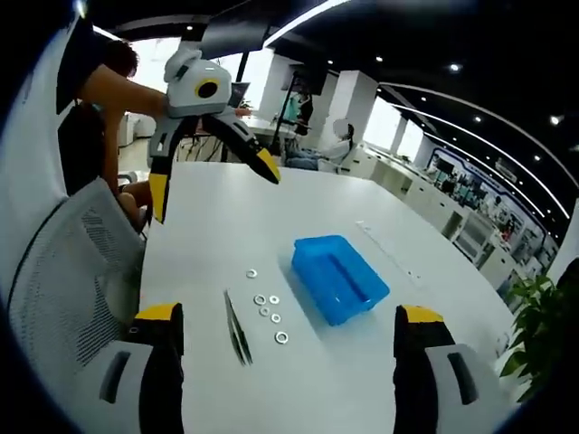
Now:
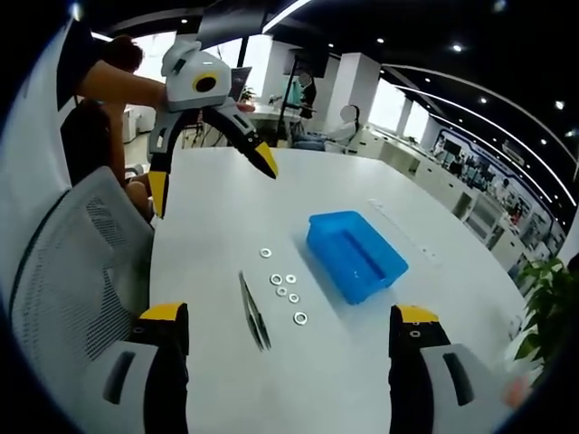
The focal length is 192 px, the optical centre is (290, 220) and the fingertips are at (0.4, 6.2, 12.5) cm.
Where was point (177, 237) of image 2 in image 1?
[168, 253]
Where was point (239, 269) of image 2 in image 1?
[224, 288]
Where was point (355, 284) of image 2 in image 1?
[337, 307]
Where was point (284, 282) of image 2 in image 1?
[268, 303]
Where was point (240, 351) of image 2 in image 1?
[223, 365]
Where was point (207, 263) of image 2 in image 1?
[195, 280]
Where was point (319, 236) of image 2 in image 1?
[304, 259]
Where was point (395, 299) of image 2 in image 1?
[376, 321]
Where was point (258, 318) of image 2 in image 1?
[241, 336]
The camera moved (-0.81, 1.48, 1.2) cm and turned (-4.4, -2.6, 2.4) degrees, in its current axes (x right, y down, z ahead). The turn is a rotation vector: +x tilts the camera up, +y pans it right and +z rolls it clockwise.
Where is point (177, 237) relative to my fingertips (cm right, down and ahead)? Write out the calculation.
In image 1: (168, 253)
Lens distortion: too large to triangulate
Estimated depth ≈ 29.7 cm
Right of the camera ≈ -20.0 cm
Down from the camera ≈ 2.9 cm
Offset = (right, down, depth) − fingertips = (-20.0, 2.9, 29.7) − (0.4, 6.2, 12.5) = (-20.4, -3.3, 17.2) cm
Is that point where the fingertips would close? no
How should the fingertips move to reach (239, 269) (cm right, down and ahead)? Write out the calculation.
In image 1: (224, 288)
Lens distortion: small
Corrected for the turn = (224, 288) rotated by (4.4, 2.6, -2.4) degrees = (238, 273)
Disparity in y = 273 − 269 = 4 px, too small to triangulate
Estimated depth ≈ 27.8 cm
Right of the camera ≈ -7.8 cm
Down from the camera ≈ 7.5 cm
Offset = (right, down, depth) − fingertips = (-7.8, 7.5, 27.8) − (0.4, 6.2, 12.5) = (-8.2, 1.3, 15.3) cm
Is that point where the fingertips would close? no
